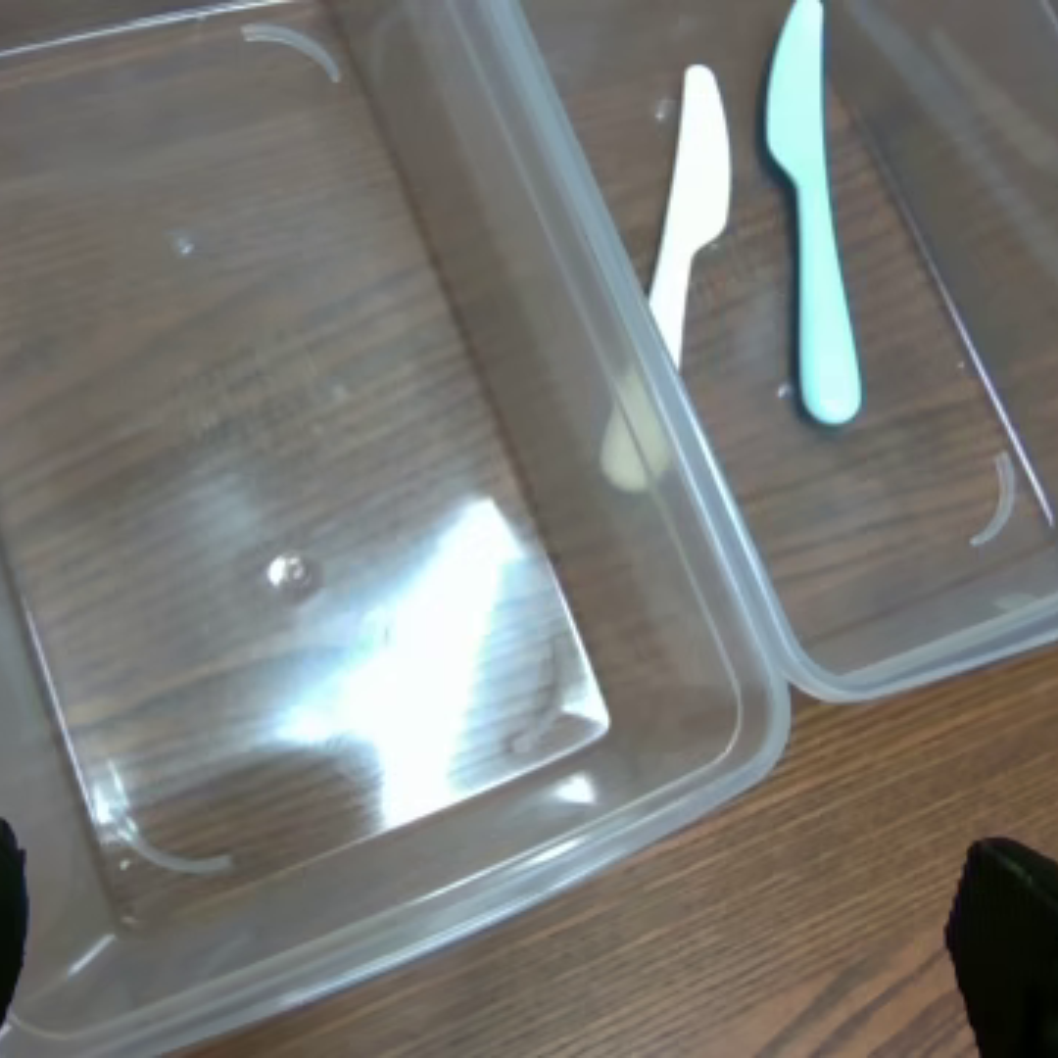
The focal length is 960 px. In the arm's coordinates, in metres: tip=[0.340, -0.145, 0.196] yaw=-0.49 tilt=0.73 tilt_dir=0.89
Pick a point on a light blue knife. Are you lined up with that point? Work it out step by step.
Light blue knife: pixel (794, 107)
Where the gripper would land if it went straight down: (382, 808)
Offset right in the picture ≈ 0.147 m
Offset up in the picture ≈ 0.261 m
Picture right, in the arm's axes = (cos(yaw), sin(yaw)) = (cos(-0.49), sin(-0.49)) = (0.882, -0.471)
Picture up, in the arm's axes = (-sin(yaw), cos(yaw)) = (0.471, 0.882)
Move = offset right × picture right + offset up × picture up = 0.147 × (0.882, -0.471) + 0.261 × (0.471, 0.882) = (0.253, 0.161) m
Target = tip + move = (0.340, -0.145) + (0.253, 0.161) = (0.593, 0.016) m
Length of the move = √(0.253² + 0.161²) = 0.300 m
Lined up (within 0.02 m)? 0.300 ≥ 0.02, so no
